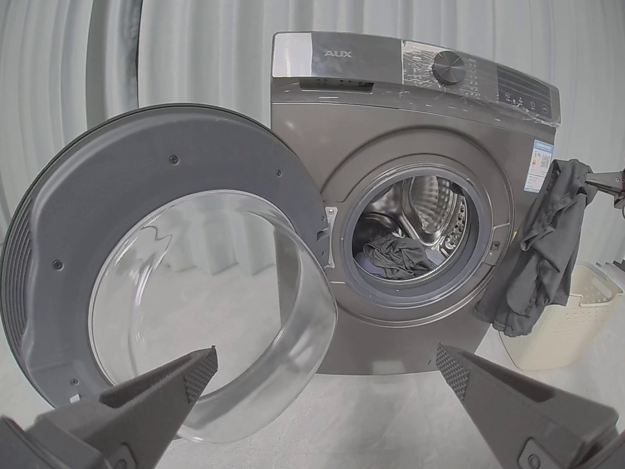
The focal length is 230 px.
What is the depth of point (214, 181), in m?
0.221
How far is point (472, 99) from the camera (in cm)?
33.9
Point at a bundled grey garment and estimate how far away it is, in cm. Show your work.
Position in the image: (402, 258)
Endpoints: (377, 266), (423, 245)
Size in pixels = sqrt((423 - 377)^2 + (266 - 245)^2) = 51 px
True size: about 14.5 cm
Depth = focal length * true size / size in pixels = 230 * 14.5 / 51 = 65.4 cm
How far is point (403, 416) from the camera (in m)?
0.533
